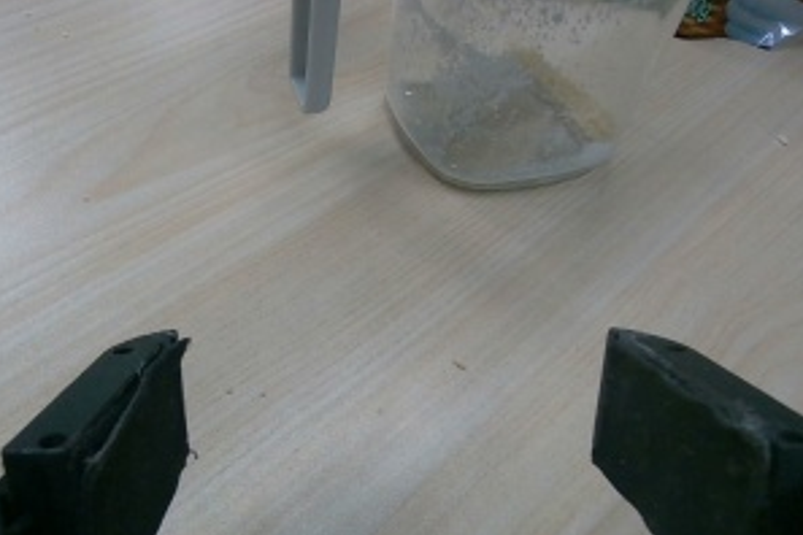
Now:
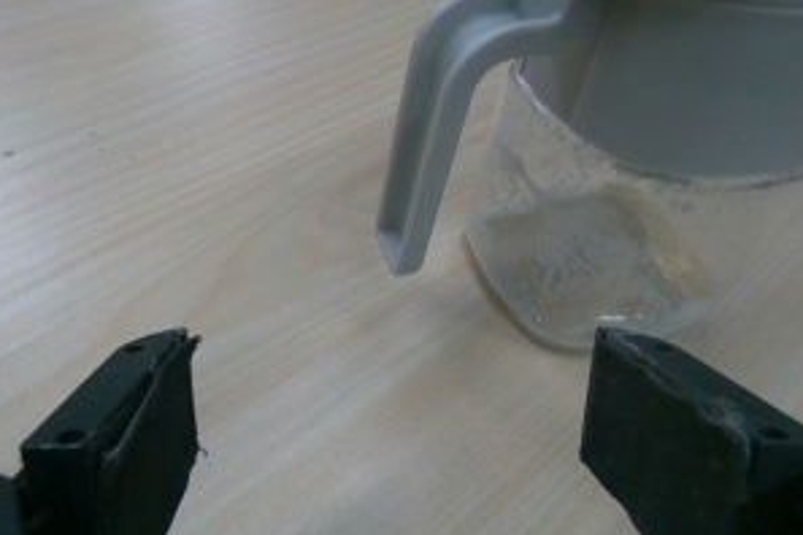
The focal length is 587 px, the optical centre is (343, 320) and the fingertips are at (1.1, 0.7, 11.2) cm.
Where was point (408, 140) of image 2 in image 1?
out of view
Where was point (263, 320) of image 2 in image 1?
[189, 170]
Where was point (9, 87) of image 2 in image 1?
out of view
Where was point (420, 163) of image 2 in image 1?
out of view
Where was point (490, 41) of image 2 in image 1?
out of view
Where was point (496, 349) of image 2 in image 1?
[408, 190]
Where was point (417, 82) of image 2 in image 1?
out of view
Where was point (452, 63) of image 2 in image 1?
out of view
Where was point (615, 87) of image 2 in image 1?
out of view
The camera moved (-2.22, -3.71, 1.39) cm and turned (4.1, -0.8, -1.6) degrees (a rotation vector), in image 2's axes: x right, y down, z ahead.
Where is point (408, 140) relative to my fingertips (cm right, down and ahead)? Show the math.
Match in image 1: out of view, so can't triangulate
Depth: about 14.8 cm
Right of the camera = (x - centre x) * depth / focal length = (408 - 343) * 14.8 / 587 = 1.6 cm
Down from the camera = (y - centre y) * depth / focal length = (140 - 320) * 14.8 / 587 = -4.5 cm
Offset = (right, down, depth) - fingertips = (1.6, -4.5, 14.8) - (1.1, 0.7, 11.2) = (0.5, -5.2, 3.6) cm
Between the fingers? no
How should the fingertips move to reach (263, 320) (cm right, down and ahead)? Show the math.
Match in image 1: (189, 170)
Lens distortion: small
With the camera's turn undone = (189, 170) rotated by (-4.1, 0.8, 1.6) degrees = (204, 210)
Shift in y = 210 - 320 = -110 px
Pixels from centre = 210 - 320 = -110 px
Depth = (focal length * move down - pixels from centre * move ahead) / shift = (587 * (-3.71) - (-110) * 1.39) / (-110) = (-2177.77 - (-152.9)) / (-110) = -2024.87 / (-110) = 18.4 cm
Right of the camera = (x - centre x) * depth / focal length = (263 - 343) * 18.4 / 587 = -2.5 cm
Down from the camera = (y - centre y) * depth / focal length = (320 - 320) * 18.4 / 587 = 0.0 cm
Offset = (right, down, depth) - fingertips = (-2.5, 0.0, 18.4) - (1.1, 0.7, 11.2) = (-3.6, -0.7, 7.2) cm
Between the fingers? no
